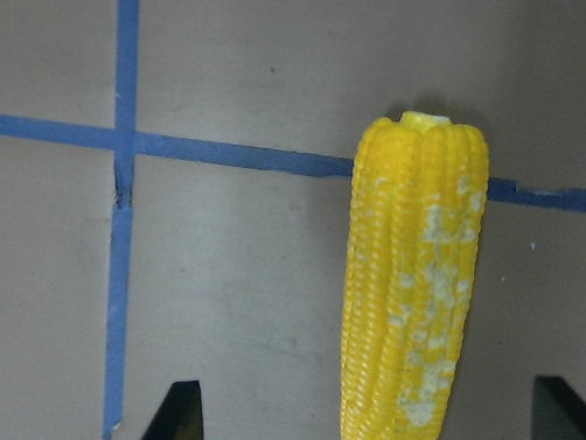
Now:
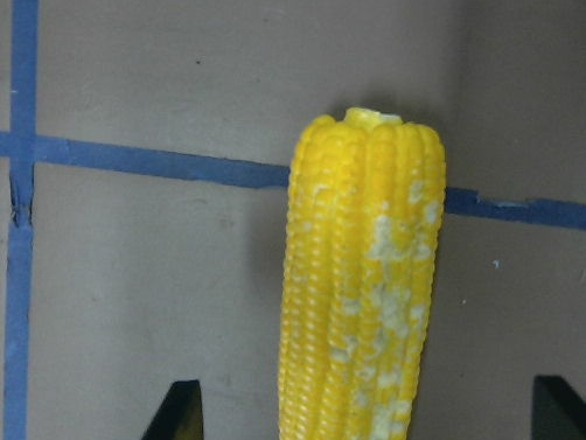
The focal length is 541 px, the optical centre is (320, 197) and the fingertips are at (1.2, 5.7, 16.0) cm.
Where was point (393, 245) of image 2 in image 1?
[444, 229]
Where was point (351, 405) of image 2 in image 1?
[406, 363]
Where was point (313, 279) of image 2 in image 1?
[374, 257]
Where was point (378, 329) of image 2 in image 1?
[430, 300]
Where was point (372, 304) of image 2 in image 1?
[424, 279]
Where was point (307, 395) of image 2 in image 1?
[367, 353]
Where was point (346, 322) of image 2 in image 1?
[402, 294]
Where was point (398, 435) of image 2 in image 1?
[444, 390]
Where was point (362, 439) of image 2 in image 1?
[414, 392]
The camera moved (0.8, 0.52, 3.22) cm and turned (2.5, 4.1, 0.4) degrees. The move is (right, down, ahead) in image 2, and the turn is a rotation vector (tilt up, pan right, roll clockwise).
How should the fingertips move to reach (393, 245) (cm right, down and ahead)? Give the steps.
In image 1: (444, 229)
Lens distortion: small, but there's too little parallax to triangulate reliably
Depth ≈ 16.3 cm
Right of the camera = (x - centre x) * depth / focal length = (393 - 320) * 16.3 / 541 = 2.2 cm
Down from the camera = (y - centre y) * depth / focal length = (245 - 197) * 16.3 / 541 = 1.4 cm
From the fingertips = (right, down, depth) - fingertips = (2.2, 1.4, 16.3) - (1.2, 5.7, 16.0) = (1.0, -4.3, 0.3) cm
Between the fingers? no
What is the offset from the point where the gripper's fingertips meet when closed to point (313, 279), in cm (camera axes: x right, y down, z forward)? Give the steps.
In image 1: (374, 257)
Lens distortion: small
Without the rotation = (374, 257) rotated by (-2.5, -4.1, -0.4) degrees = (336, 280)
Disparity in x = 336 - 313 = 23 px
Pixels from centre = 336 - 320 = 16 px
Depth = (focal length * move right - pixels from centre * move ahead) / disparity = (541 * 0.8 - 16 * 3.22) / 23 = (432.8 - 51.52) / 23 = 381.28 / 23 = 16.6 cm
Right of the camera = (x - centre x) * depth / focal length = (313 - 320) * 16.6 / 541 = -0.2 cm
Down from the camera = (y - centre y) * depth / focal length = (279 - 197) * 16.6 / 541 = 2.5 cm
From the fingertips = (right, down, depth) - fingertips = (-0.2, 2.5, 16.6) - (1.2, 5.7, 16.0) = (-1.4, -3.2, 0.6) cm
Between the fingers? no
